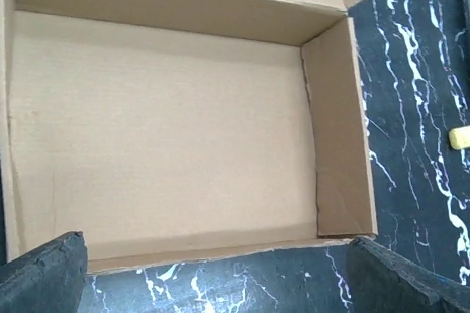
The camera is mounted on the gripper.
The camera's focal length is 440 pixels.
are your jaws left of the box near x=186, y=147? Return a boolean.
False

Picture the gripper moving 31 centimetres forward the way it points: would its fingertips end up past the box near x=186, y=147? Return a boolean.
True

